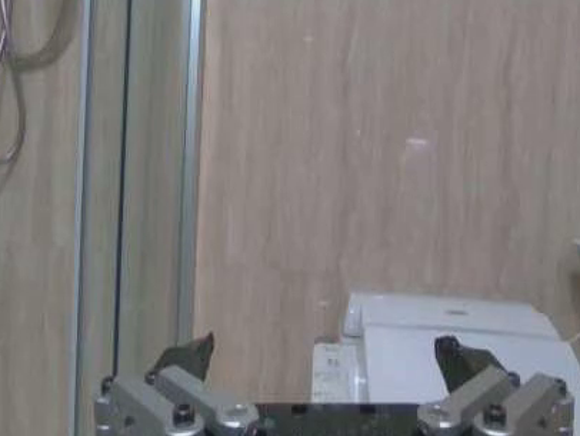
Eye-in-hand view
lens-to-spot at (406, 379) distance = 74.1 centimetres
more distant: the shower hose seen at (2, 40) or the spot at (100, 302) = the shower hose seen at (2, 40)
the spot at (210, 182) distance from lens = 113.3 centimetres
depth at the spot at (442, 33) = 108.4 centimetres
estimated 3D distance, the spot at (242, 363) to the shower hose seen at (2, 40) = 81.6 centimetres
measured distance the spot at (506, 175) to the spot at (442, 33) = 29.9 centimetres
